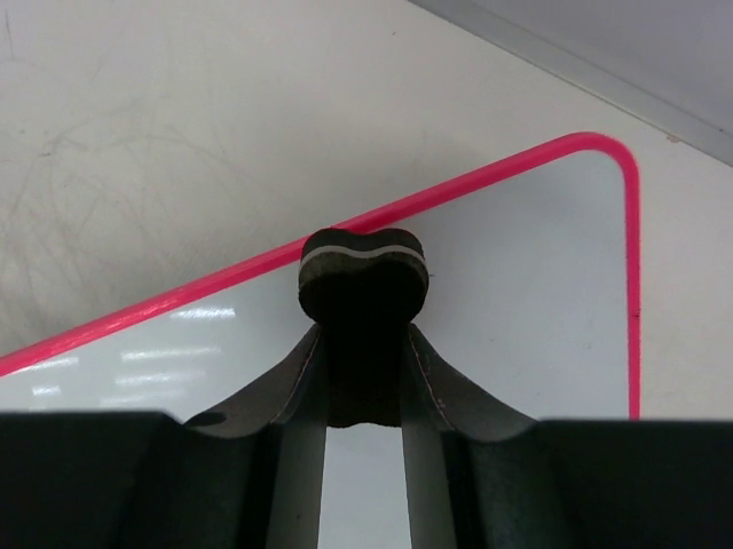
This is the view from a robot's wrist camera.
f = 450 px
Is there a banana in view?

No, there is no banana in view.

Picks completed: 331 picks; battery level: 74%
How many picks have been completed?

331 picks have been completed.

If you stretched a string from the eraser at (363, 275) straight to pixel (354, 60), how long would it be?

about 29 centimeters

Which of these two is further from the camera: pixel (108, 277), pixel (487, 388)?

pixel (108, 277)

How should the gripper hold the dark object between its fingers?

Close the fingers on its narrow middle, gently enough not to crush it, and check the hold before lifting.

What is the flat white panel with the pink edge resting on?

It is resting on a pale, scuffed surface.

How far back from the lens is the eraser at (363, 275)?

about 13 centimeters

